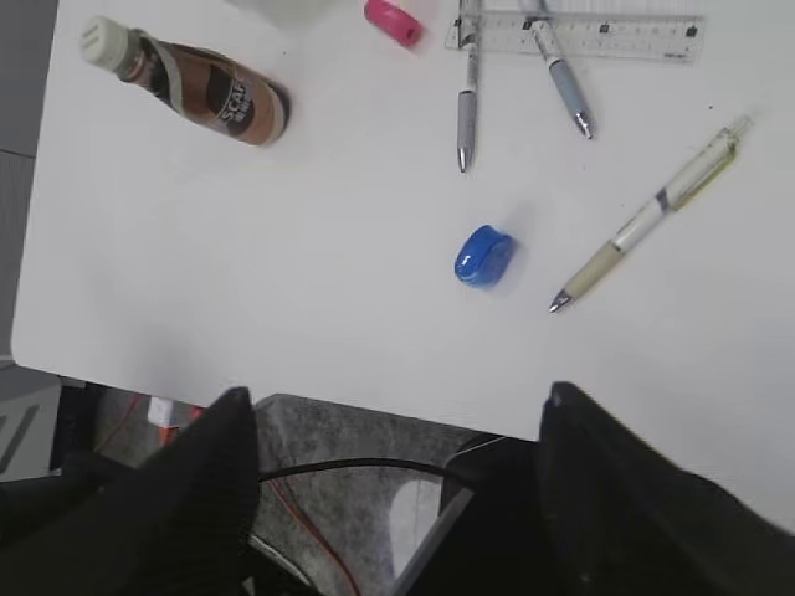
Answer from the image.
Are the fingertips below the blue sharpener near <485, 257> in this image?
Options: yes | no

yes

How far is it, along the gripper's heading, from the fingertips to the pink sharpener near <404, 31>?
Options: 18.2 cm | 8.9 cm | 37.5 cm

37.5 cm

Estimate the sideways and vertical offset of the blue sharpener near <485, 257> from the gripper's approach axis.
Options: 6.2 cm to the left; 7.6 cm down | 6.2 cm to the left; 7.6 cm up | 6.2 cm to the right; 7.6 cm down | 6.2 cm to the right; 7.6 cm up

6.2 cm to the right; 7.6 cm down

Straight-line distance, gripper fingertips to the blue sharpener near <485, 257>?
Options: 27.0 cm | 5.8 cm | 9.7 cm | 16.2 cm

27.0 cm

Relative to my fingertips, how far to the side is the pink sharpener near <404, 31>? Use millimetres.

14 mm to the right.

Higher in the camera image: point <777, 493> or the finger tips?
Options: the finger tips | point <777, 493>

the finger tips

